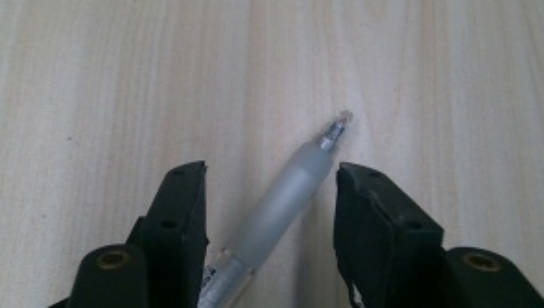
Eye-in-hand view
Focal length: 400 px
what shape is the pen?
long and thin, with a tapered tip
Which is farther away in this picture, the pen seen at (281, 207) or pixel (415, 0)?
Pixel (415, 0).
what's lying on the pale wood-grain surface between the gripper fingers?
a pen with a frosted grip is lying on the surface between the fingers.
What's the z-distance of pixel (489, 98) from the camera? Use centimetres. Spell it out.
Fourteen centimetres.
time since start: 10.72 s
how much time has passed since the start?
10.72 s
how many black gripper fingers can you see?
there are two black gripper fingers.
